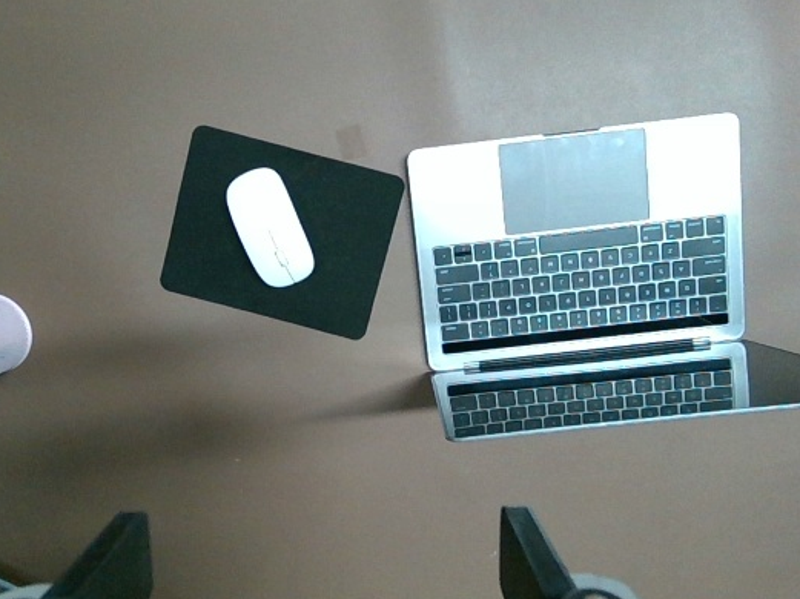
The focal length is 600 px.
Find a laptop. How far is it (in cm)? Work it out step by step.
Pixel: (581, 252)
Edge pixels: (422, 296), (742, 259)
Apparent size = √((742 − 422)² + (296 − 259)²) = 322 px
Actual size ≈ 30.1 cm
Distance from the camera = focal length × actual size ÷ apparent size = 600 × 30.1 ÷ 322 = 56.1 cm
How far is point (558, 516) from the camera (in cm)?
59.7
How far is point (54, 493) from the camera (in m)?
0.61
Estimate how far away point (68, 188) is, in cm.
57.0
